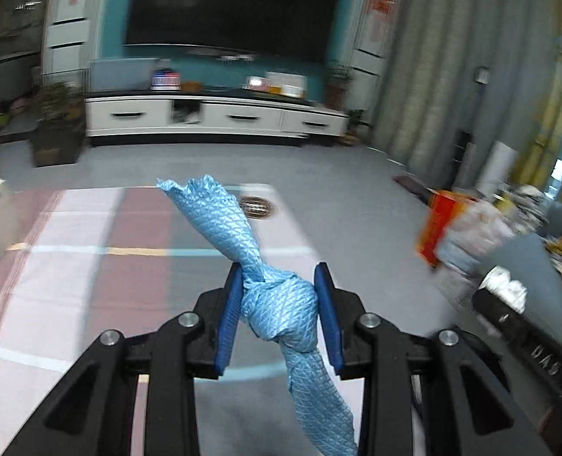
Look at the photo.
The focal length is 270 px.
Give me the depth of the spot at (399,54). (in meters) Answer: 2.0
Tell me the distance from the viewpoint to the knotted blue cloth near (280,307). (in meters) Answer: 0.1
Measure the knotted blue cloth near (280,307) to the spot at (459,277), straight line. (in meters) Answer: 1.1
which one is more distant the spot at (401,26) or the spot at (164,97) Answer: spot at (401,26)
